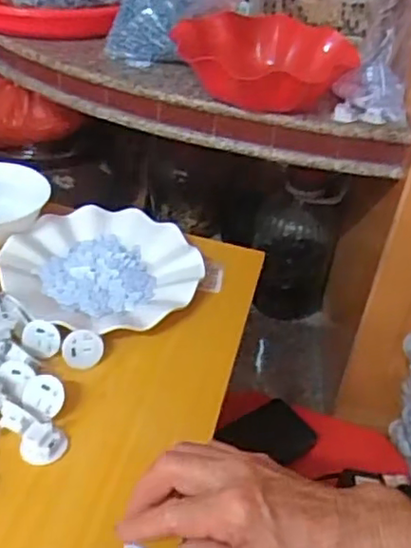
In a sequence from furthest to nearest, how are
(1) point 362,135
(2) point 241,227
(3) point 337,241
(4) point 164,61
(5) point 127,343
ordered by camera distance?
(2) point 241,227 → (3) point 337,241 → (4) point 164,61 → (1) point 362,135 → (5) point 127,343

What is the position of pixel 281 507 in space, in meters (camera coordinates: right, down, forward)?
(0.043, 0.132, 0.363)

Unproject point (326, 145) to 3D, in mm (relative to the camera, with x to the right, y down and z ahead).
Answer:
(148, -158, 763)

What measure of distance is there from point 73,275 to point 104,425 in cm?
17.1

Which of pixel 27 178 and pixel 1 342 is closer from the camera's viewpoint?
pixel 1 342

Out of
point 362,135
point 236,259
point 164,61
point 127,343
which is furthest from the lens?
point 164,61

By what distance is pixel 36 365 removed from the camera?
0.506 m

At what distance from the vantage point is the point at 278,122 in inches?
29.81

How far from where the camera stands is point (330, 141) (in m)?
0.758

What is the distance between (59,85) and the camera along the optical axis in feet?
2.787

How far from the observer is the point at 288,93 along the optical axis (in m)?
0.699

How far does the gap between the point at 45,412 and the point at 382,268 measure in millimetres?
496

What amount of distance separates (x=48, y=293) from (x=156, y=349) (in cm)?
11.3

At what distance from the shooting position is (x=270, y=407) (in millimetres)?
787

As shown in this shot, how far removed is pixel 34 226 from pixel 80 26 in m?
0.383

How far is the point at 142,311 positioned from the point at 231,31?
0.442 meters

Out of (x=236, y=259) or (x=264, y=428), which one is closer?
(x=236, y=259)

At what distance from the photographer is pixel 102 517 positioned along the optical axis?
0.434 m

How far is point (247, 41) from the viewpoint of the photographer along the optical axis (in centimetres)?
82.4

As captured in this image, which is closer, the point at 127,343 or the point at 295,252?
the point at 127,343

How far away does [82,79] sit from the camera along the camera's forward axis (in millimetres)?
822

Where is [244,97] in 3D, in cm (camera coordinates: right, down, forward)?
(4.5, -20.3, 70.9)

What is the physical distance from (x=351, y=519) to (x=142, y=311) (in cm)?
26.9
